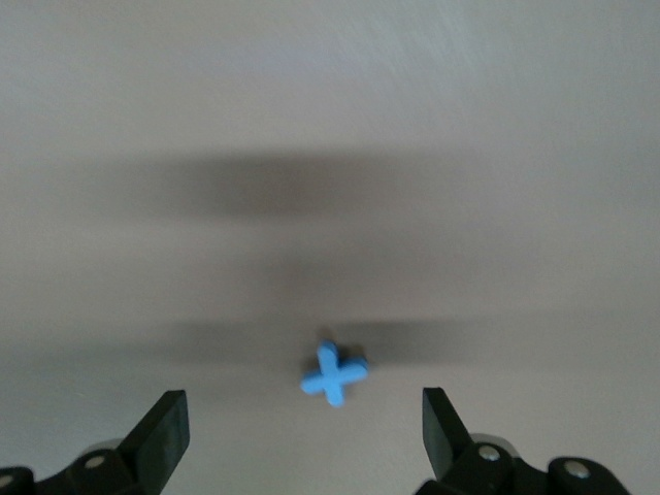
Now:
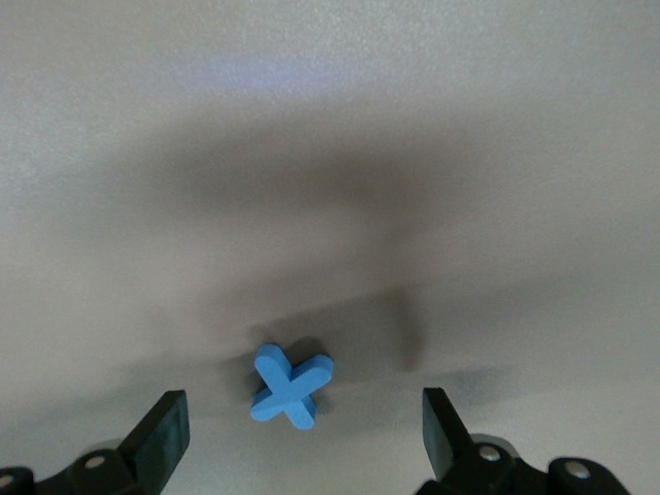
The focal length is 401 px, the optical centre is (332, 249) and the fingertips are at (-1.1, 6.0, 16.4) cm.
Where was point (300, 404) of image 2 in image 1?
[338, 387]
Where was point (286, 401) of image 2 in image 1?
[329, 382]
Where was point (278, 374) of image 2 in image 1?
[330, 362]
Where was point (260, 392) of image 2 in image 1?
[311, 370]
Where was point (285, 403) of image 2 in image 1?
[328, 383]
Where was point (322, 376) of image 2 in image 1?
[360, 372]
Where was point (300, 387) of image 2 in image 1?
[342, 375]
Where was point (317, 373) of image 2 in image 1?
[357, 369]
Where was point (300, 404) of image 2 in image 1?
[338, 387]
